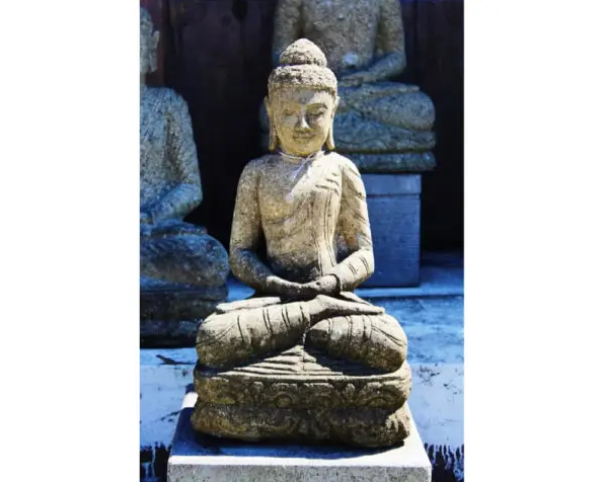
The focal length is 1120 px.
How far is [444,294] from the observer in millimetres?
5625

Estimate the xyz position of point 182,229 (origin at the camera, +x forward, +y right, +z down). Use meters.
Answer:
(5.04, -0.53, -0.05)

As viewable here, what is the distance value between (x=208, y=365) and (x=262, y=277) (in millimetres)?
354

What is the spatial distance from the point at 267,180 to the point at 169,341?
1.53 meters

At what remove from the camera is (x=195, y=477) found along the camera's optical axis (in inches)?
133

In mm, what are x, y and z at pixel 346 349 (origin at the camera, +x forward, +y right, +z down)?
(3447, 137, 335)

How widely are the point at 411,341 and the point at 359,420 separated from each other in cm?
158

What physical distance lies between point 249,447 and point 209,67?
3.12 meters

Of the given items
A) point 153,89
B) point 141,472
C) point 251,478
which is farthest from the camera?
point 153,89

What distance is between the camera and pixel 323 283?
359 centimetres

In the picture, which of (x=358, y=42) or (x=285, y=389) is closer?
(x=285, y=389)

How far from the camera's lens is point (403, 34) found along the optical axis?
5.85 metres

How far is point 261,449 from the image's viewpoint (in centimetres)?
344

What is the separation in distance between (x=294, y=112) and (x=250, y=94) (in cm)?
258

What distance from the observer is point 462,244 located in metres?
6.66

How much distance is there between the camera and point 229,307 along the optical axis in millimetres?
3545

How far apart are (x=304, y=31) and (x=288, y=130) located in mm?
2190

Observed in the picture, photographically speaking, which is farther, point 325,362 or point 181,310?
point 181,310

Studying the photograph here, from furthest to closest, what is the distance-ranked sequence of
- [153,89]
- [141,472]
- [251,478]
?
[153,89], [141,472], [251,478]

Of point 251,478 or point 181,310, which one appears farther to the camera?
point 181,310

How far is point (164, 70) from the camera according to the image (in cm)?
590

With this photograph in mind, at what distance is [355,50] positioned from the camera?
5672 mm

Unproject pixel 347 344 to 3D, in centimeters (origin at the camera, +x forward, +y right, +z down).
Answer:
(344, 14, 32)
